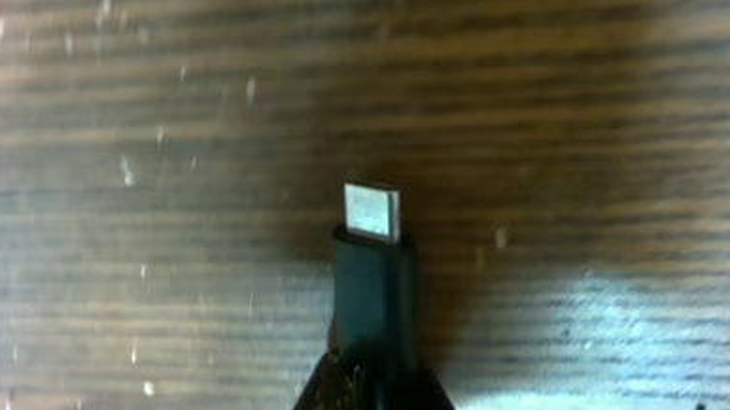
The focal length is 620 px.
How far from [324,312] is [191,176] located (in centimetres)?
2.9

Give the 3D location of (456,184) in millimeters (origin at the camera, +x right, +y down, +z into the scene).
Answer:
(13, -3, 83)

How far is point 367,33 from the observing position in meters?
0.076

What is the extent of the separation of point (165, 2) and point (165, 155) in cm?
2.2

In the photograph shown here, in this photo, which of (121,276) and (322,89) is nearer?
(322,89)

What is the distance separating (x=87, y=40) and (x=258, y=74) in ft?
0.081

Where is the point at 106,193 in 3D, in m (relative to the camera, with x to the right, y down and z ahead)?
(-0.040, -0.002, 0.096)

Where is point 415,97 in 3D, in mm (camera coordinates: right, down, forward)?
(7, -14, 78)

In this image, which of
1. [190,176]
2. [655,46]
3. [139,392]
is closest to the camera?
[655,46]

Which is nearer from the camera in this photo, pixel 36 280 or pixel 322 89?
pixel 322 89

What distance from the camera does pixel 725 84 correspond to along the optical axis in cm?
7.0

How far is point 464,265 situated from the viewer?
8.9 cm

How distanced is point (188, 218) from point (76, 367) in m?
0.042

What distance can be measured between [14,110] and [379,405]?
6.8 cm

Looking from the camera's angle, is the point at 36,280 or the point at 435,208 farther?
the point at 36,280

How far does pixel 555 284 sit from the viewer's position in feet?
0.285

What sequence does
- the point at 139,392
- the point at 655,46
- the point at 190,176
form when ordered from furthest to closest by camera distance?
1. the point at 139,392
2. the point at 190,176
3. the point at 655,46

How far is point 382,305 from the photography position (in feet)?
0.283

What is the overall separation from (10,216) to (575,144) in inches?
3.49

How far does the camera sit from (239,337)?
10.4 centimetres

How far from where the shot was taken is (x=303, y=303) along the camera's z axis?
9.8 cm

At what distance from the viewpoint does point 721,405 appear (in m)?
0.090

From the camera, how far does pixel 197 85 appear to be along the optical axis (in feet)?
0.276
